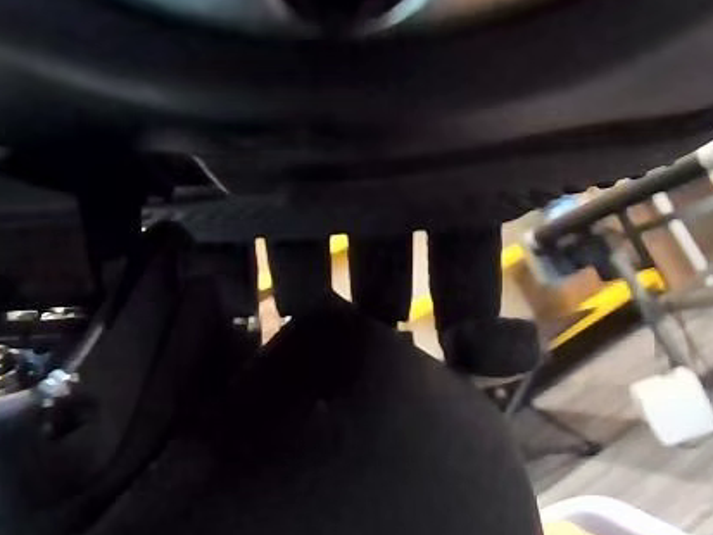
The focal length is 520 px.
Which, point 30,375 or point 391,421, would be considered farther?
point 391,421

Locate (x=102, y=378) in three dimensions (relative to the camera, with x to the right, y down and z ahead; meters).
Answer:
(-0.027, 0.012, 0.052)

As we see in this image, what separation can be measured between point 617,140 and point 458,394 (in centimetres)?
4.1

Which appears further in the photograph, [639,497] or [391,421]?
[639,497]

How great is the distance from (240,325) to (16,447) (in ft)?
0.143

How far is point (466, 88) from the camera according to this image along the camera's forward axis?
0.057 meters

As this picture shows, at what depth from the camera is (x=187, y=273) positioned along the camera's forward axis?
0.237 feet

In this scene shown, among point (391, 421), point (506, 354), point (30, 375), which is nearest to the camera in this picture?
point (30, 375)

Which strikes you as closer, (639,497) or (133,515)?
(133,515)

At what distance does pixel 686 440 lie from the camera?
126.9cm

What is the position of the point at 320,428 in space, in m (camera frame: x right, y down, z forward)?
(-0.005, 0.022, 0.068)

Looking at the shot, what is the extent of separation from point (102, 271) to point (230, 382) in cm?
2.4

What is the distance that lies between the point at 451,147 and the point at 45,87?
0.044 meters

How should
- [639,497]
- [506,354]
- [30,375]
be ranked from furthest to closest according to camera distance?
[639,497]
[506,354]
[30,375]

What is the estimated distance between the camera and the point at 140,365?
5.9 centimetres

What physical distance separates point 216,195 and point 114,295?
2.3 centimetres

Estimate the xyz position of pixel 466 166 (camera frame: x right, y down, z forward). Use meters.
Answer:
(0.014, -0.012, 0.069)

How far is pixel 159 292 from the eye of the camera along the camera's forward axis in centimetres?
6.5

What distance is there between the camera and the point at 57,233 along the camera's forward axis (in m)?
0.058

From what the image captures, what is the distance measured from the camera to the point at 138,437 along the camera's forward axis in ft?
0.185

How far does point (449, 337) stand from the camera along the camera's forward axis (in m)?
0.131

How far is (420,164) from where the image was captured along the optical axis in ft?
0.219

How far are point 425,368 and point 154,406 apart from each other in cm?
4.3
